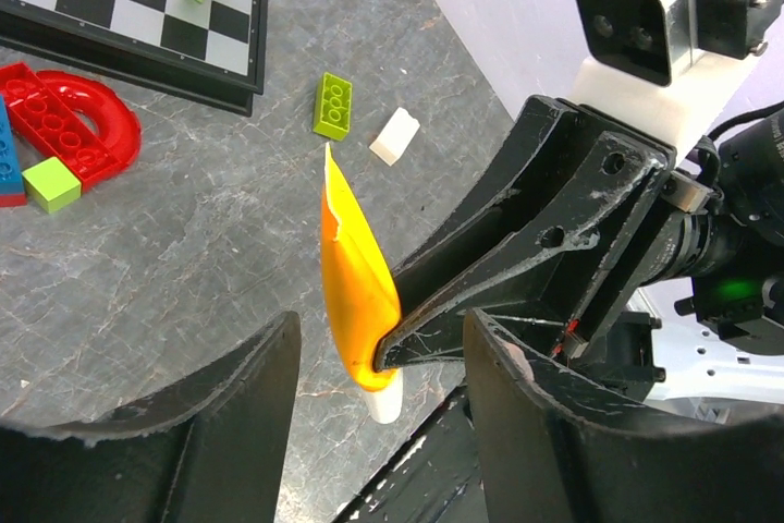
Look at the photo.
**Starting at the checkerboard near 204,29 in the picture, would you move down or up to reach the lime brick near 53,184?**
Down

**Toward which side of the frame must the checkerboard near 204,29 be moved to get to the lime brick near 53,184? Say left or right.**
Left

